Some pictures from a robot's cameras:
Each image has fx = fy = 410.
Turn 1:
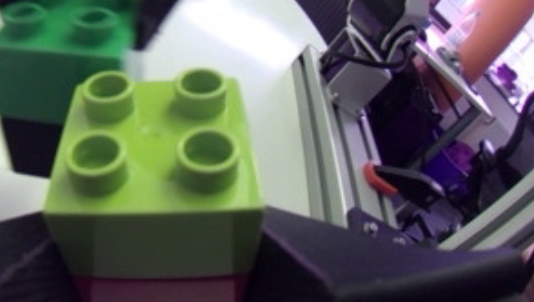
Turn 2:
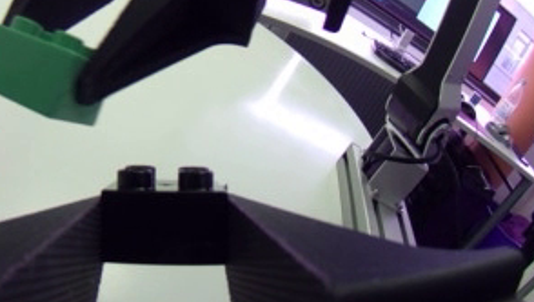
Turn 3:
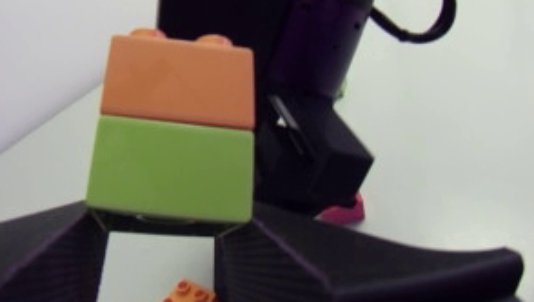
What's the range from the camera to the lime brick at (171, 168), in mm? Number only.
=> 82
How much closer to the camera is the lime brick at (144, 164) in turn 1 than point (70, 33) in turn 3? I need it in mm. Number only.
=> 571
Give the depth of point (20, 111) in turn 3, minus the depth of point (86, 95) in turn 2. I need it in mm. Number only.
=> 492
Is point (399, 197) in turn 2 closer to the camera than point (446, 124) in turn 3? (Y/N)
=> N
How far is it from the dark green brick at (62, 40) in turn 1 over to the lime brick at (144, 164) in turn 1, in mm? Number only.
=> 42
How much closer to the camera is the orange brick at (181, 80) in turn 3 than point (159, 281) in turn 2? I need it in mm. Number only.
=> 196
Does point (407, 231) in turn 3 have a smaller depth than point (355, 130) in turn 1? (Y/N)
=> Y
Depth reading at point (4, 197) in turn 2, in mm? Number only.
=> 250
